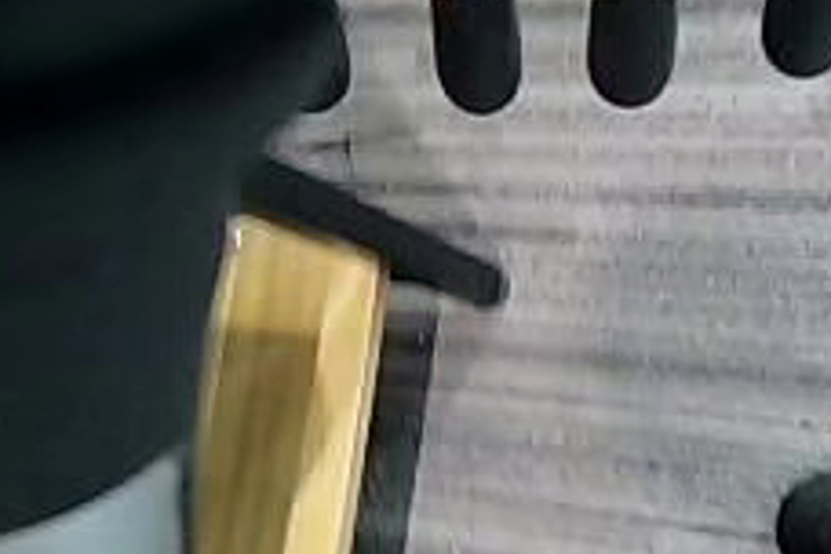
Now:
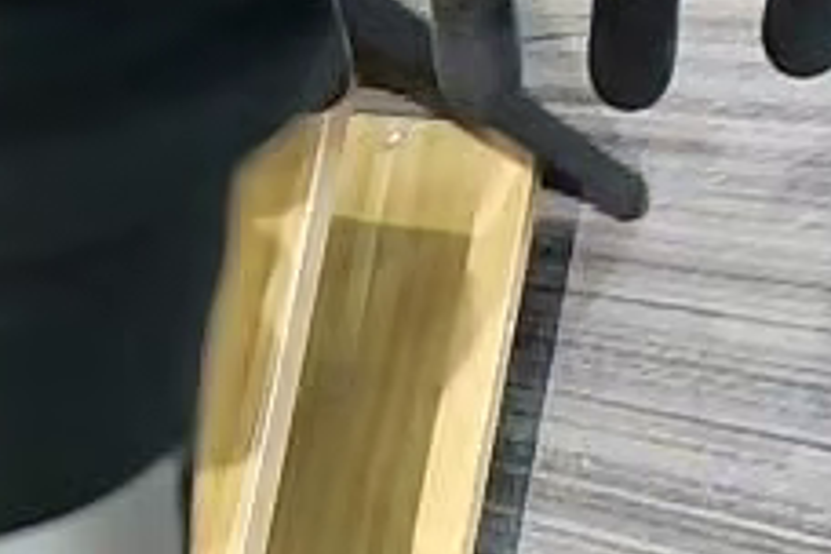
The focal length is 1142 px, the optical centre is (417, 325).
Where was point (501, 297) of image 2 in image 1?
[352, 395]
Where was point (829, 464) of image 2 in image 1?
[696, 545]
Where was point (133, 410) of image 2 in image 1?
on the gripper
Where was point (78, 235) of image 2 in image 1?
on the gripper
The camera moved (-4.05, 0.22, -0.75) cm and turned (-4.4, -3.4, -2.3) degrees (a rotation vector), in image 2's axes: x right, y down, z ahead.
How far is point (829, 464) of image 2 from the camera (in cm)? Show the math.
Match in image 1: (696, 545)
Lens distortion: small
With the camera's turn undone = (696, 545) rotated by (4.4, 3.4, 2.3) degrees = (758, 470)
Parallax in x = 758 - 829 = -71 px
Pixels from centre = 758 - 417 = 341 px
Depth = (focal length × move right - pixels from centre × move ahead) / parallax = (1142 × (-4.05) - 341 × (-0.75)) / (-71) = (-4625.1 - (-255.75)) / (-71) = -4369.35 / (-71) = 61.5 cm
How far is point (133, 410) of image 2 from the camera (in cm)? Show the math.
Match in image 1: it moves with the camera, so can't triangulate
Depth by eye ≈ 5.9 cm
